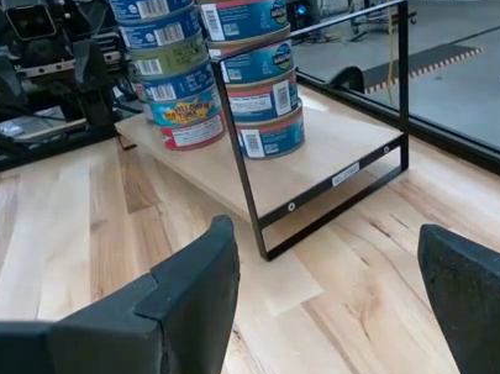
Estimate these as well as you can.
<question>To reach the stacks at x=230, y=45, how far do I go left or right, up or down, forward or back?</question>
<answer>Left by 2.9 inches, up by 1.4 inches, forward by 11.4 inches</answer>
